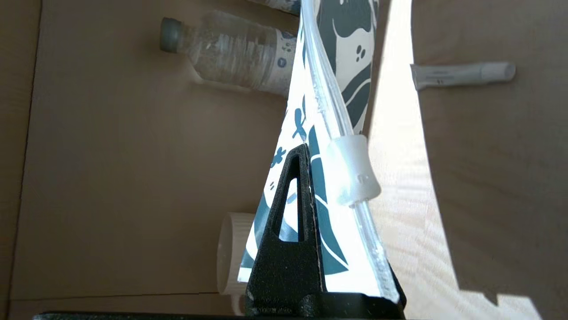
Given the surface at (460, 39) and the surface at (223, 37), the farther one from the lens is the surface at (223, 37).
Of the surface at (23, 90) and the small white tube at pixel (461, 75), the camera is farther from the surface at (23, 90).
Of the surface at (525, 248) and the surface at (33, 158), the camera is farther from the surface at (33, 158).
The picture puts the surface at (12, 158) at a depth of 29.2 centimeters.
The surface at (224, 258) sits 36.1 centimeters from the camera.
The 3D distance between the surface at (460, 39) and the small white tube at pixel (461, 75) comes to 3.2 centimeters.
